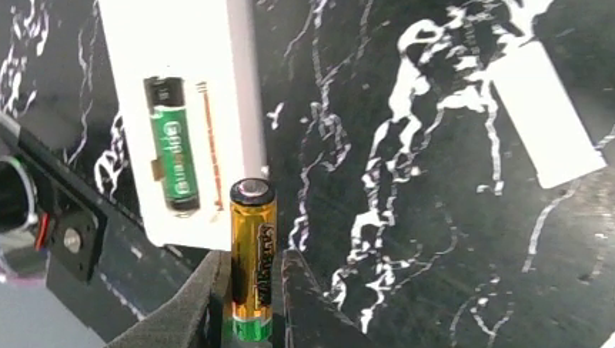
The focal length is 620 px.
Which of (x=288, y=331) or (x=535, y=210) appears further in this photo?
(x=535, y=210)

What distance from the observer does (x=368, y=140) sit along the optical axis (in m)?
0.331

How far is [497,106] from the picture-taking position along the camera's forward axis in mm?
289

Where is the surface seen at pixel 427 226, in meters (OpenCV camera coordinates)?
(0.061, 0.027, 0.321)

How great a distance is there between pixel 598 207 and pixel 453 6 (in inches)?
4.39

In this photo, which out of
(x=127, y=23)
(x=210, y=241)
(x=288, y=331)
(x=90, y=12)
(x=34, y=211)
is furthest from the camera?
(x=34, y=211)

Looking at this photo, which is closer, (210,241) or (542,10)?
(210,241)

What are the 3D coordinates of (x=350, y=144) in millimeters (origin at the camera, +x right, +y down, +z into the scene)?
(23, -16, 339)

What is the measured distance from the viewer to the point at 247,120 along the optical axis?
0.169 m

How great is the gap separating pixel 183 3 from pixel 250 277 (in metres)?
0.070

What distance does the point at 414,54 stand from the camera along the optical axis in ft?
1.009

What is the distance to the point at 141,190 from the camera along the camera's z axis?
0.185 meters

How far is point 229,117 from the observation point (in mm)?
166

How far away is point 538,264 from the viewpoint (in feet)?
0.959

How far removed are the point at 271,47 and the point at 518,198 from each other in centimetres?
15.9

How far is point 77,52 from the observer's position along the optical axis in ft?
1.503

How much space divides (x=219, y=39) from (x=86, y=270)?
15.67 inches

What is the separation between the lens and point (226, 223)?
184 millimetres

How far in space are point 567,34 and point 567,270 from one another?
105mm

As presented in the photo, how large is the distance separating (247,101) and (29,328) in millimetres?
518

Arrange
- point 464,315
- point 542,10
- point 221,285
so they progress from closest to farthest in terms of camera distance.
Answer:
1. point 221,285
2. point 542,10
3. point 464,315

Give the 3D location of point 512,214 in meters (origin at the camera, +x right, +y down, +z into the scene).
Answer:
(0.097, 0.019, 0.295)

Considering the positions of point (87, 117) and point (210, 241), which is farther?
point (87, 117)
